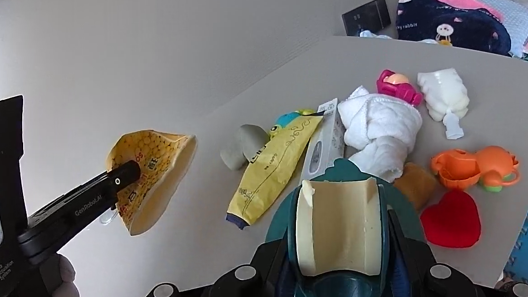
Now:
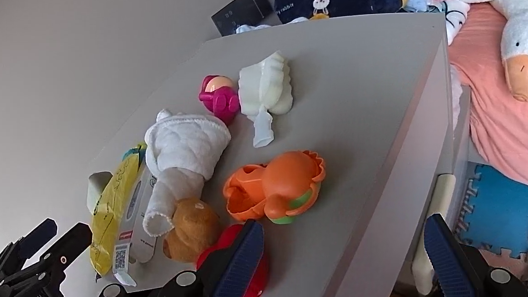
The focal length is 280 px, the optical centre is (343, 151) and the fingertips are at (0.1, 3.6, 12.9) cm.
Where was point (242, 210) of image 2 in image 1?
[461, 178]
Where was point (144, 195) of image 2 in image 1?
[330, 154]
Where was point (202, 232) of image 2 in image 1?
[428, 188]
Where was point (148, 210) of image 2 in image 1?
[382, 165]
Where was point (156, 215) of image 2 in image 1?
[396, 170]
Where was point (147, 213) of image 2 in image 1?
[385, 167]
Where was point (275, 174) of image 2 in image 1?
[491, 158]
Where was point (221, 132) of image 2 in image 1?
[420, 119]
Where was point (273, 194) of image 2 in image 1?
[491, 170]
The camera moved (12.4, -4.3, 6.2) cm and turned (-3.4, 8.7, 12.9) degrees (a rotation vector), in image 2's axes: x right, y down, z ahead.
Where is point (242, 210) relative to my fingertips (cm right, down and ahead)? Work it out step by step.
Match in image 1: (461, 178)
Lens distortion: too large to triangulate
Depth: about 16.6 cm
Right of the camera: about -6.4 cm
Down from the camera: about 3.8 cm
Offset = (right, down, depth) - fingertips = (-6.4, 3.8, 16.6) - (0.1, 3.6, 12.9) = (-6.5, 0.2, 3.7) cm
Between the fingers? no
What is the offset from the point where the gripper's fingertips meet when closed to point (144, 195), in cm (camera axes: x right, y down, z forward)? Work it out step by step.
Match in image 1: (330, 154)
Lens distortion: too large to triangulate
Depth: about 19.9 cm
Right of the camera: about -17.6 cm
Down from the camera: about 3.9 cm
Offset = (right, down, depth) - fingertips = (-17.6, 3.9, 19.9) - (0.1, 3.6, 12.9) = (-17.7, 0.3, 7.0) cm
Between the fingers? no
